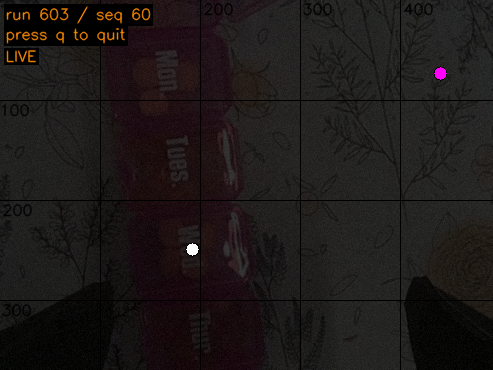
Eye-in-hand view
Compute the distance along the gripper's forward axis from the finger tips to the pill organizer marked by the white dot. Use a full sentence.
The axial distance from the jaws to the pill organizer marked by the white dot is 1.0 inches.
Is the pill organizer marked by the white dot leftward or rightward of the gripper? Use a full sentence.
Measured against the claw, the pill organizer marked by the white dot lies left.
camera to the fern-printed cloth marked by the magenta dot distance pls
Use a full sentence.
By my estimate, the fern-printed cloth marked by the magenta dot is 8.3 inches from the camera.
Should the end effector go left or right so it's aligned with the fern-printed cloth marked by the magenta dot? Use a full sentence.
The lateral correction needed for the fern-printed cloth marked by the magenta dot is to the right.
